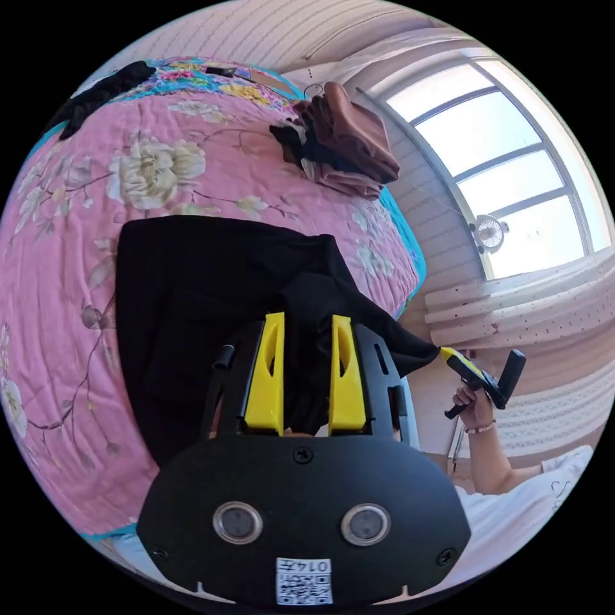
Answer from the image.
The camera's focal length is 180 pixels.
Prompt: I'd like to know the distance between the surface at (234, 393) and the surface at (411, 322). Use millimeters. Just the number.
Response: 1782

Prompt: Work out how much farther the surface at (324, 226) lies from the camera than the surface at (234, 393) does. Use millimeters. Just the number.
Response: 290

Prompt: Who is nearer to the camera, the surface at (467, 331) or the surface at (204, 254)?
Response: surface at (204, 254)

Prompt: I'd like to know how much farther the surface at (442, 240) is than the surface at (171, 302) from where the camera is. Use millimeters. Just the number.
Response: 960

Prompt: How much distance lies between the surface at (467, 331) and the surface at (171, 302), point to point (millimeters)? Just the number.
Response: 1641

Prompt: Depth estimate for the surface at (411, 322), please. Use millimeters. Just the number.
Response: 1545

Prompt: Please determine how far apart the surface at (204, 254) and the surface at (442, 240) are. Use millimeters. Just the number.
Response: 1571

